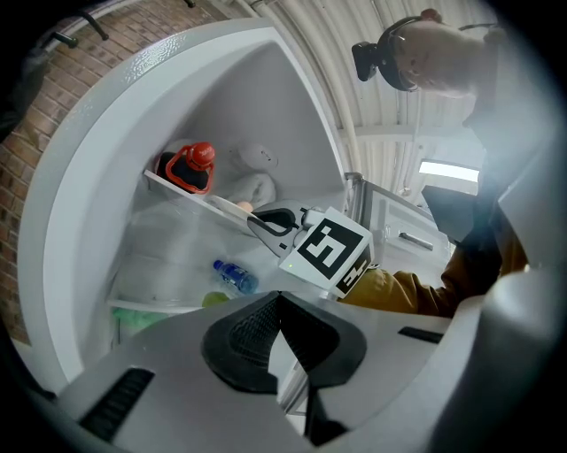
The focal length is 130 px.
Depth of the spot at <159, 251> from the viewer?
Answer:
13.5in.
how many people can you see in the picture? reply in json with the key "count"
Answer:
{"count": 1}
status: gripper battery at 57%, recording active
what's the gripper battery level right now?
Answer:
it's at 57%
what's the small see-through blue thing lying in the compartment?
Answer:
it's a small plastic water bottle.
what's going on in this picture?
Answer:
a wide-angle gripper camera looks into an open white fridge-like compartment with a few items on its shelves, while a person wearing a headset holds another gripper with black and white markers on it.
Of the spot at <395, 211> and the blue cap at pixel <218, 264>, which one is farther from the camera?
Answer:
The blue cap at pixel <218, 264>.
